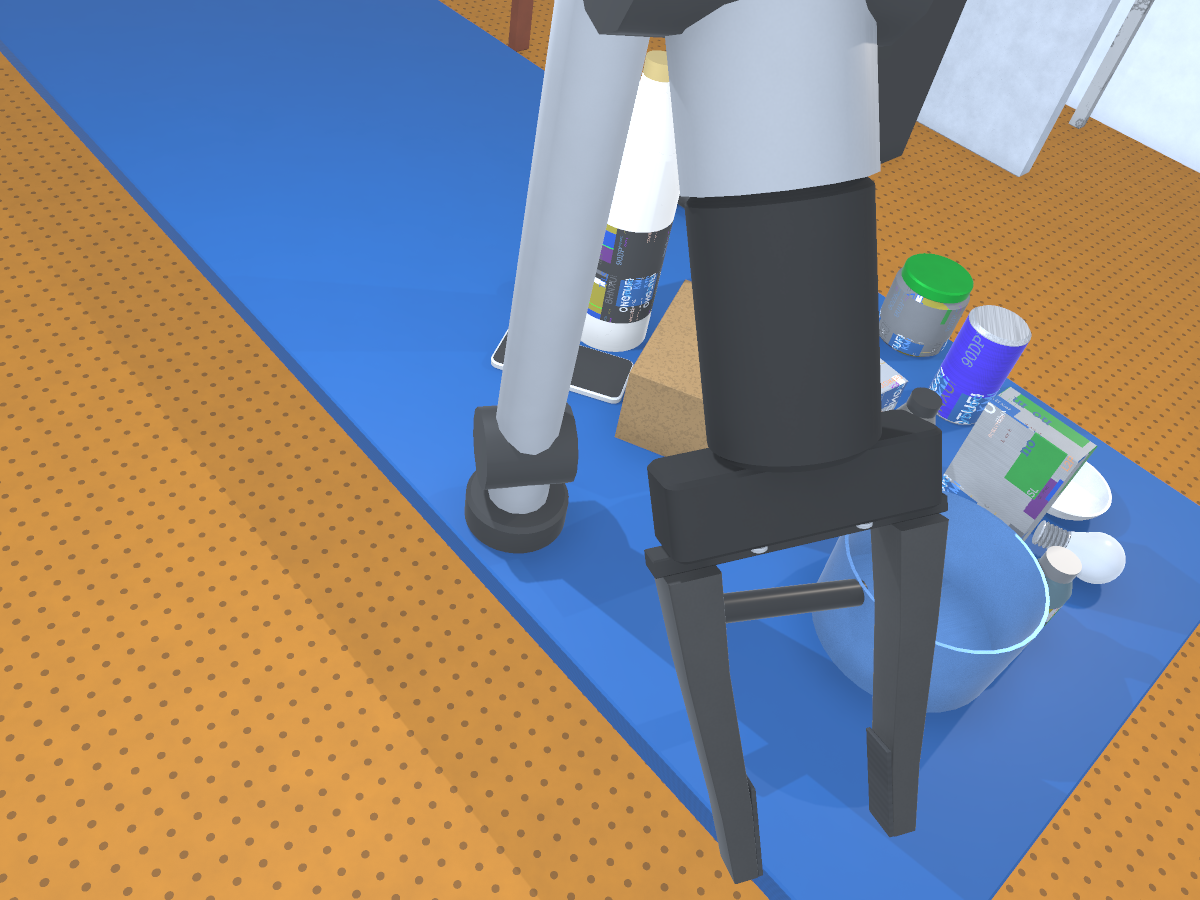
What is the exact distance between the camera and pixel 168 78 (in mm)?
1295

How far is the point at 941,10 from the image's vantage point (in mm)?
2458

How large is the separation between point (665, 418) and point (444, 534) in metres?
0.237

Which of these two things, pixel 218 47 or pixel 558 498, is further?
pixel 218 47

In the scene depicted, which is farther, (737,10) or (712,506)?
(712,506)

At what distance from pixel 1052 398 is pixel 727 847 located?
2068 millimetres

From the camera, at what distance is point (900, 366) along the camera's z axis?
1.092 metres

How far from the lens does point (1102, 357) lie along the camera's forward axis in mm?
2255

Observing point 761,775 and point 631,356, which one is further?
point 631,356

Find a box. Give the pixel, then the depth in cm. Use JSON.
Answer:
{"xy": [1016, 461], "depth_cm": 80.4}

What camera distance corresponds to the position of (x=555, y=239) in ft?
1.892

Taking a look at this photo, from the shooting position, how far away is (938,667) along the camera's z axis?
0.717 m

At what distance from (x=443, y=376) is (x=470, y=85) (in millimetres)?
667

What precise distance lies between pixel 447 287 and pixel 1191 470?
1.748 metres

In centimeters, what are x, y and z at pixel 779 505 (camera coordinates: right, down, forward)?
(5.2, 1.6, 26.7)

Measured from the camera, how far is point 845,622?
2.488ft

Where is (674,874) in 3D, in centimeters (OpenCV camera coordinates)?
(10.0, 57.0, 124.4)

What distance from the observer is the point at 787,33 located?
215mm

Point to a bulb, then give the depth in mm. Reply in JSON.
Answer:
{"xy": [1090, 550], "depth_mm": 870}
